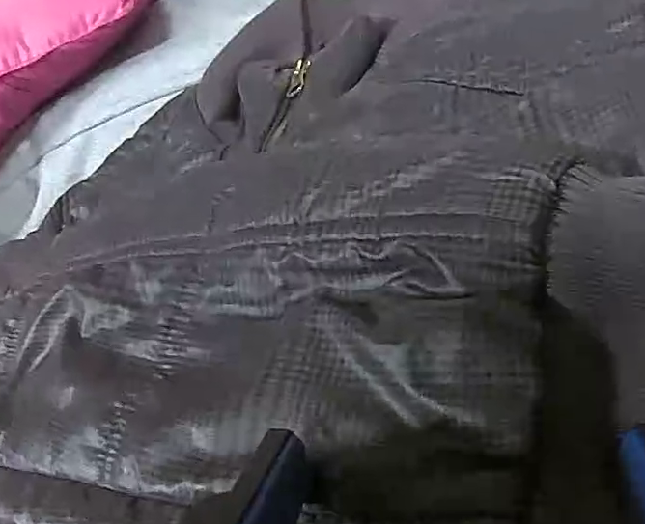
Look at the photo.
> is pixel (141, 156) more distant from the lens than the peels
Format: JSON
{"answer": null}
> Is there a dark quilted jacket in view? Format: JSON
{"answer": true}
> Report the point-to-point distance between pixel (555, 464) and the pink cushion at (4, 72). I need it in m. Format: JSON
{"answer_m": 0.461}
